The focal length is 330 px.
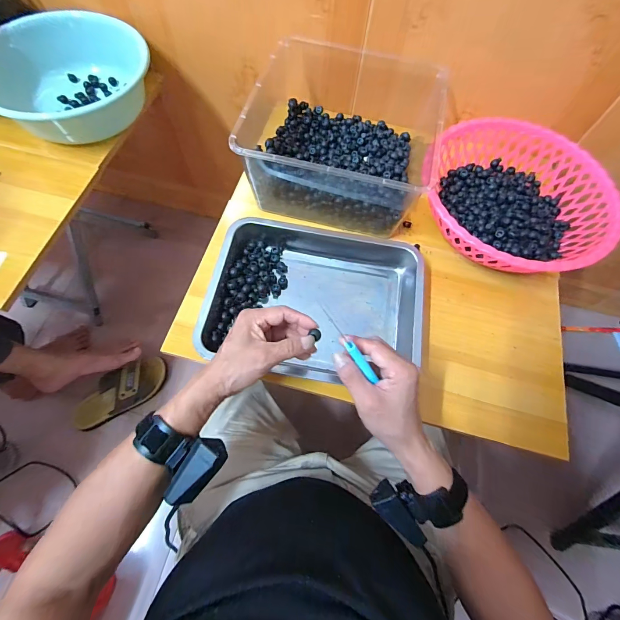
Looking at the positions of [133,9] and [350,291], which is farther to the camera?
[133,9]

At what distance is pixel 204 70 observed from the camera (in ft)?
2.38

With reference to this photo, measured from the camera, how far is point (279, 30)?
60.9 cm

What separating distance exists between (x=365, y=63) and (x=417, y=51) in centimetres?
9.5

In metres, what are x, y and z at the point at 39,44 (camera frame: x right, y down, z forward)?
(-0.528, -0.519, 0.648)

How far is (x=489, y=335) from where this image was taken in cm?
53.2

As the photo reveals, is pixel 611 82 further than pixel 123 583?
No

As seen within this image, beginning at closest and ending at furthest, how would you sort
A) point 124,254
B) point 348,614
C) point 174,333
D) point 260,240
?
point 348,614 → point 174,333 → point 260,240 → point 124,254

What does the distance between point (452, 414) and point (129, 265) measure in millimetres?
1240

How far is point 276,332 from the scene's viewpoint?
411 millimetres

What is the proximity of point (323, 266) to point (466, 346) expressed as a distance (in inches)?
10.32

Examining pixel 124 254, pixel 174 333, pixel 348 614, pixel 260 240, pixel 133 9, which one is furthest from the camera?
pixel 124 254

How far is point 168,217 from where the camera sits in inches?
52.40

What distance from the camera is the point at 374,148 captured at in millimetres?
628

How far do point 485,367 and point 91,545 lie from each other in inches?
20.74

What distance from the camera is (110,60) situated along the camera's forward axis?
2.265 feet

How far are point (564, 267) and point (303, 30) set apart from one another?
0.59 m

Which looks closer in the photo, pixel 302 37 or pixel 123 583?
pixel 302 37

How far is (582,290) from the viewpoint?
3.745ft

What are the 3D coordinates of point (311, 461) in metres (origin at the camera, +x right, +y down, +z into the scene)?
(0.002, 0.236, 0.515)

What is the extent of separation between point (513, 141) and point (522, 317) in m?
0.32

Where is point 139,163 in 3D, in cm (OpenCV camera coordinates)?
(-58.5, -50.2, 113.6)

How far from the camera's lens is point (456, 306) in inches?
21.48
